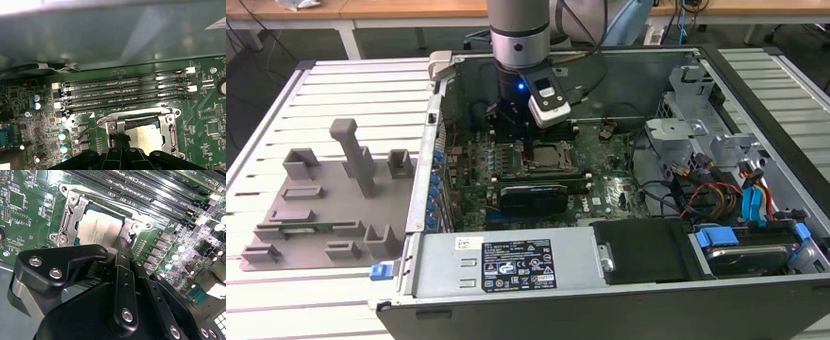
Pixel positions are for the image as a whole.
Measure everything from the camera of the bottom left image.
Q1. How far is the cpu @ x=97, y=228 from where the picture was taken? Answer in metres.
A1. 0.151 metres

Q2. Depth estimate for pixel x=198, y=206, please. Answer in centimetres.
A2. 13.3 centimetres

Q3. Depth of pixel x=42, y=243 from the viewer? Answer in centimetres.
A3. 17.1 centimetres

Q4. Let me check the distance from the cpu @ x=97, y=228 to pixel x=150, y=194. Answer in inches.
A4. 2.5 inches

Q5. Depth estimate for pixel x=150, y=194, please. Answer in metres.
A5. 0.139 metres

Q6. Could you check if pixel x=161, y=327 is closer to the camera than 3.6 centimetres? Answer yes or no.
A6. no

